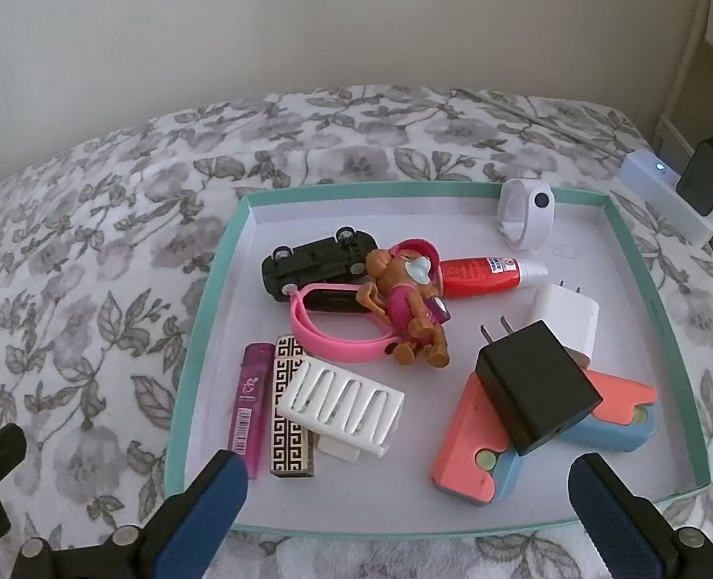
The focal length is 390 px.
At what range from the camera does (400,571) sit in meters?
0.15

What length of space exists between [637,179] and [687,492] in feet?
0.95

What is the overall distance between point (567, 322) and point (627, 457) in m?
0.09

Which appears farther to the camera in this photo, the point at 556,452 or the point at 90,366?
the point at 90,366

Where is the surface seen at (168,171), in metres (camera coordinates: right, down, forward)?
(-0.212, -0.136, 0.384)

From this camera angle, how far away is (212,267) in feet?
0.80

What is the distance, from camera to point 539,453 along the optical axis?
176 millimetres

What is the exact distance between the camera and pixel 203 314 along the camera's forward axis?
227 mm

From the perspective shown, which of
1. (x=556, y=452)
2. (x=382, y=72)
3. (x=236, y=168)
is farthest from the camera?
(x=382, y=72)

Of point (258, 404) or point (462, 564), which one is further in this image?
point (258, 404)

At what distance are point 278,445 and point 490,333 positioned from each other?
0.14m

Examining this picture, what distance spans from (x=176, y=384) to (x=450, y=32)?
0.50 metres

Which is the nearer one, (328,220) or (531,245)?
(531,245)

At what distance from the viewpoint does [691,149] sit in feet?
1.15

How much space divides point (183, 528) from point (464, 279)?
0.20 metres

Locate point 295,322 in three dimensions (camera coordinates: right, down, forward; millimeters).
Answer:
(-33, 17, 206)

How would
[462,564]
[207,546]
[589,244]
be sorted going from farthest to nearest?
[589,244] > [462,564] > [207,546]

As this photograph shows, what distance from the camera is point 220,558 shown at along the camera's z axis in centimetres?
16.1

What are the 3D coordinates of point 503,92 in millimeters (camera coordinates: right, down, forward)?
(179, -262, 432)

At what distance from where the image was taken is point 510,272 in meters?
0.23

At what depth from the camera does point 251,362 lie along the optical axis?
8.60 inches

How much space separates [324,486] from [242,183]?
0.28 meters

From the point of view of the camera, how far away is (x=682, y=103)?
1.214 feet
